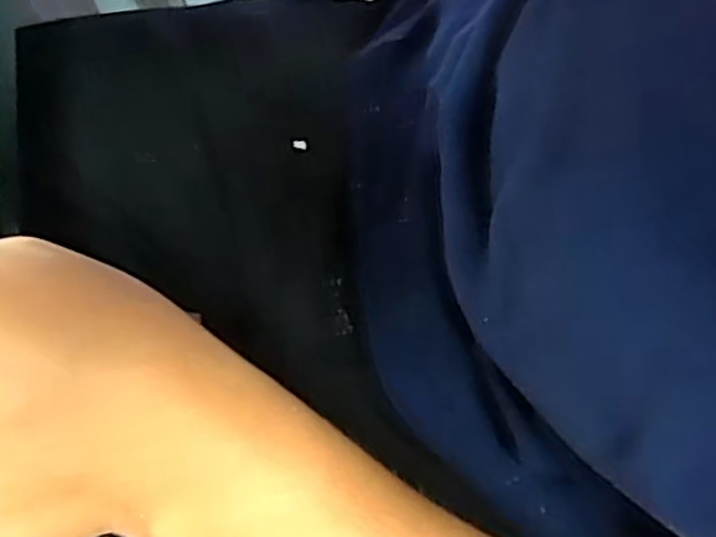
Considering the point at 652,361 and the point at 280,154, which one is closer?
the point at 652,361

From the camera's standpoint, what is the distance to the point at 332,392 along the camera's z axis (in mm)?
406

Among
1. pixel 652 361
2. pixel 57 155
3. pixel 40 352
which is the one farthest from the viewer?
pixel 57 155

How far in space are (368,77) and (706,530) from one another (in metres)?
0.290

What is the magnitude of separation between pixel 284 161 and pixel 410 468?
0.619ft

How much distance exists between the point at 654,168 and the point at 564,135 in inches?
1.63

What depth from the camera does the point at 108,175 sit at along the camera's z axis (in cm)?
42.5

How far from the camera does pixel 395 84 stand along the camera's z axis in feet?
1.401

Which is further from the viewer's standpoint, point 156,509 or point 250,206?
point 250,206

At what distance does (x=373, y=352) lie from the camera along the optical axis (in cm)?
40.9

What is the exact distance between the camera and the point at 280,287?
431 mm

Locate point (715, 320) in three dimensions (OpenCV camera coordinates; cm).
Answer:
(11.6, 1.8, 25.2)

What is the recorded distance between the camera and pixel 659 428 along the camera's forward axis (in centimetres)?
26.5

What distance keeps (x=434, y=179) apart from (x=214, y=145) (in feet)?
0.465

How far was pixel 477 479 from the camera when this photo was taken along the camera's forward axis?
0.371 metres

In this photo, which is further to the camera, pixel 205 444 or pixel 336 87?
pixel 336 87

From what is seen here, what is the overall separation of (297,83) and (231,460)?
30.5 cm

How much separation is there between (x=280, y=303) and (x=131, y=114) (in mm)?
140

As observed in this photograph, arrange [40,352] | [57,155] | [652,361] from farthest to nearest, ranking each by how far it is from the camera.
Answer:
1. [57,155]
2. [652,361]
3. [40,352]

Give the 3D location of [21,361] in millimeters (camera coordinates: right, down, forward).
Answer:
(-77, 21, 162)

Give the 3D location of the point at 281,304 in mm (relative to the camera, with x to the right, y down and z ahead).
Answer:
(-45, 21, 429)

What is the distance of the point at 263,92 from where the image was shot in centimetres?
44.4

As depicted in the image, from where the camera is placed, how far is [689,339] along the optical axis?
0.259 m
